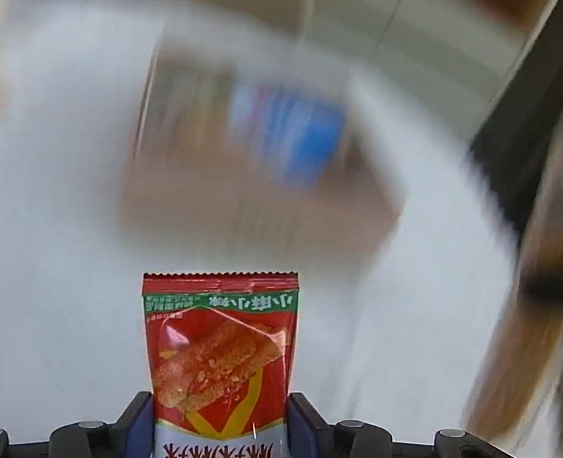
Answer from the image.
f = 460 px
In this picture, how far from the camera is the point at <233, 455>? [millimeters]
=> 123 millimeters
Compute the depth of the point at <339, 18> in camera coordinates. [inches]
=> 50.4 inches
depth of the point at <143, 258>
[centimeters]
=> 29.8 centimeters
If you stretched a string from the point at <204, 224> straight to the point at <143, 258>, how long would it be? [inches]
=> 2.1 inches
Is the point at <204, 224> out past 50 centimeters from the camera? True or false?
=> false
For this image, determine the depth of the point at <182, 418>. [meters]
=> 0.126 meters
